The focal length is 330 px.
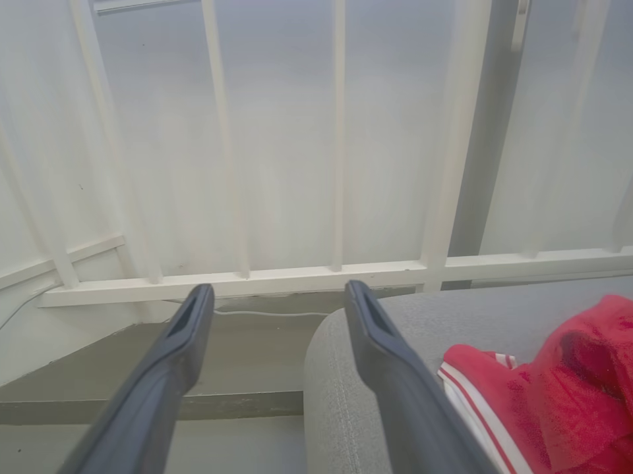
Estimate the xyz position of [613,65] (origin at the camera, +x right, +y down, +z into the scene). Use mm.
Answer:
(527, -306, 637)

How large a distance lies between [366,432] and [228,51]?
82.7cm

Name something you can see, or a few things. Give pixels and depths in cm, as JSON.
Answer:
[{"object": "railing", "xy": [275, 280], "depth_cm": 70.4}, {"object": "seat", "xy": [345, 376], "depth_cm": 36.2}]

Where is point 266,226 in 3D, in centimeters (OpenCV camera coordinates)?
(-15.2, -3.0, 96.9)

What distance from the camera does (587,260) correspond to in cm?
73.1

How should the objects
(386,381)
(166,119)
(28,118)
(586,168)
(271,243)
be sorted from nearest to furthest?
(386,381), (28,118), (586,168), (166,119), (271,243)

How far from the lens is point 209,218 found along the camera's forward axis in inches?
36.94

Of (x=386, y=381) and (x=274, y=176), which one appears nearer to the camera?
(x=386, y=381)

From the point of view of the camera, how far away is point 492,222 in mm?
891

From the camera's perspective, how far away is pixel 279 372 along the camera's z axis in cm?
70.1

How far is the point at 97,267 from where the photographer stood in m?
0.753

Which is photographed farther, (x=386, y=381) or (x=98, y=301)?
(x=98, y=301)

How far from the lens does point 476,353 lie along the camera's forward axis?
305 mm

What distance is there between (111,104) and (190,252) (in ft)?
1.712

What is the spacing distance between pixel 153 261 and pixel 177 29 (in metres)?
0.545

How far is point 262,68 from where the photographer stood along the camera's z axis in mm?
804

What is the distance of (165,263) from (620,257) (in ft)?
3.604

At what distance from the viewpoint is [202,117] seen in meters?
0.828
